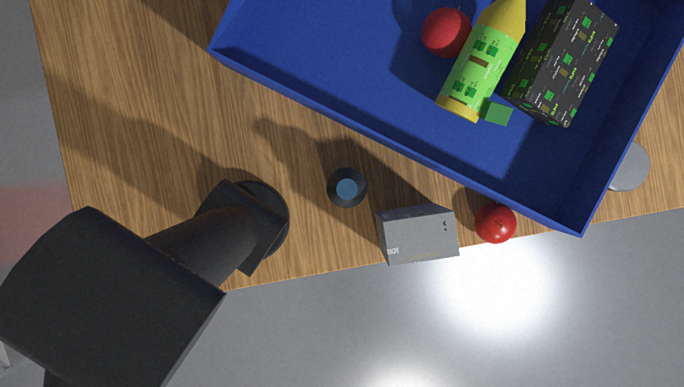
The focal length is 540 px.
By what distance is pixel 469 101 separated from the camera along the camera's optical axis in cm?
79.1

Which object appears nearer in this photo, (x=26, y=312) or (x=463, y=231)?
(x=26, y=312)

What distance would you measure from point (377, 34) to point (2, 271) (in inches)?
62.20

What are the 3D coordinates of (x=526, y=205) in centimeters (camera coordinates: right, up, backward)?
(30.5, -1.9, -90.1)

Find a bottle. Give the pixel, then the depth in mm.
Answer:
(346,187), 763 mm

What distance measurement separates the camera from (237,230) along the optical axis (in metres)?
0.618

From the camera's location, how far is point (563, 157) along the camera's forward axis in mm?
897

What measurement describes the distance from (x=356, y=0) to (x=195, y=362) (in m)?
1.387

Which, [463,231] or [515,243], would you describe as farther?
[515,243]

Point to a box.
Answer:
[417, 234]

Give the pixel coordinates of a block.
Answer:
(495, 113)

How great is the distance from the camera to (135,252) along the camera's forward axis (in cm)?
34.8

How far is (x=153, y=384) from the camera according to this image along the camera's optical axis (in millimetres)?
319

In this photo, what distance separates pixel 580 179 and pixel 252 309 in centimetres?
123.1

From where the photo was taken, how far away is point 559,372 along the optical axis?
1.835 m

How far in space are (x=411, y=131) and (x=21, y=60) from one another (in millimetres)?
1482

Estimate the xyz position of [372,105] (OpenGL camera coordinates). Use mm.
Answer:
(49, 144, -890)

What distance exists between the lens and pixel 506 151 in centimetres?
89.6

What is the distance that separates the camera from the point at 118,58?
88.5 cm

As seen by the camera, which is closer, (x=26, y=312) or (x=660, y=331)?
(x=26, y=312)
